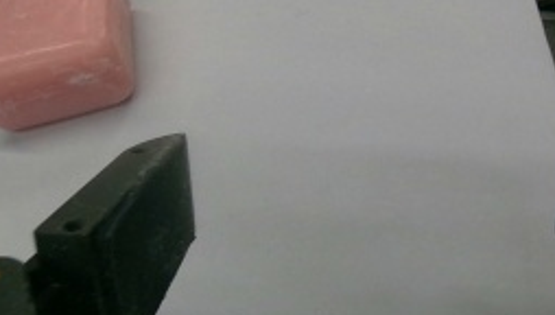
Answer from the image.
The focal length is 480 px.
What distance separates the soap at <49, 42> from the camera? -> In this image, the depth of the soap at <49, 42> is roughly 0.175 meters.
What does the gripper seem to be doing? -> Possibly reaching for an object
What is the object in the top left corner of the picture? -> A pink bar, likely soap
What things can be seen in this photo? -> A pink bar that looks like soap, a dark gripper finger, and a plain white surface.
